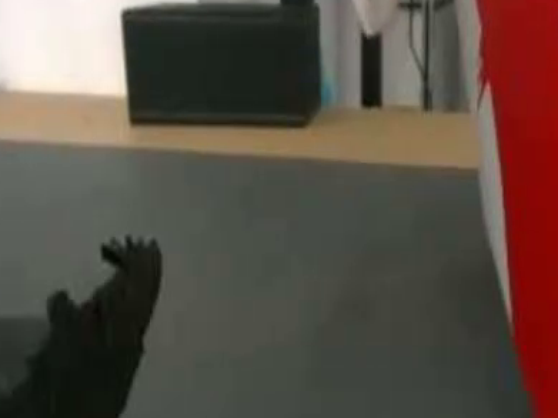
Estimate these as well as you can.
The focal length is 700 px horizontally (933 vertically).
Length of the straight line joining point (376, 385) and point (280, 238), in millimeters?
175 mm
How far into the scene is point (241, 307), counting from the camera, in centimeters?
37.9 cm
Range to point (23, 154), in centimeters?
70.0 cm
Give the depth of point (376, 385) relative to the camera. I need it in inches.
11.8 in
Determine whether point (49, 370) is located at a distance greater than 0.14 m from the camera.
no
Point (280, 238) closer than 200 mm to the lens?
no
